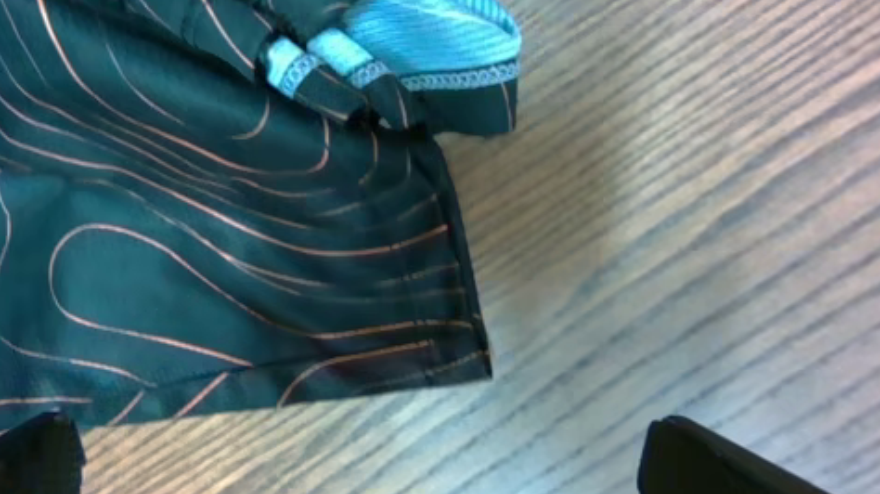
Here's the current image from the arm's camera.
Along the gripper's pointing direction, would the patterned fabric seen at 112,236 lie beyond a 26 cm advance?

No.

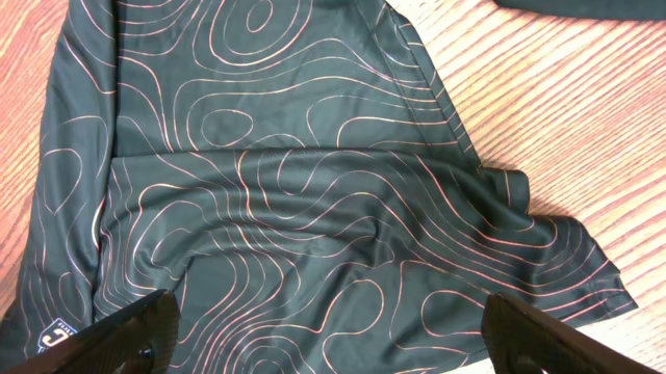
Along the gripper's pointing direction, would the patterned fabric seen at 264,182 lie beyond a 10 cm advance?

Yes.

